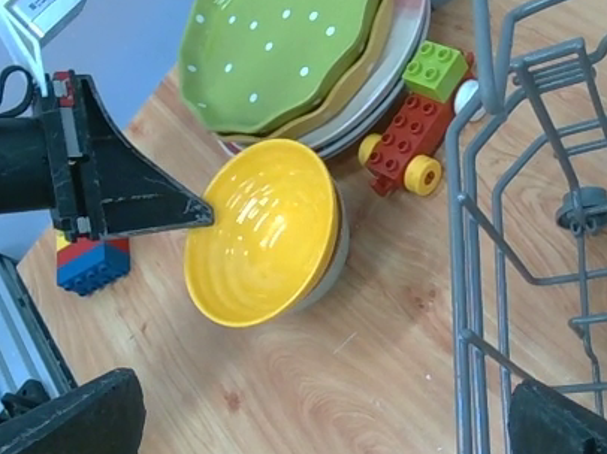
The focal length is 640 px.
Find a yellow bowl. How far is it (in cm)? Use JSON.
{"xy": [256, 259], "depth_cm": 44.6}
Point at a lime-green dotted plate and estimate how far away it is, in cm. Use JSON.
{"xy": [287, 5], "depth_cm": 50.2}
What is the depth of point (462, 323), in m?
0.253
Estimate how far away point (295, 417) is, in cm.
46.7
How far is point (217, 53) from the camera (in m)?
0.535
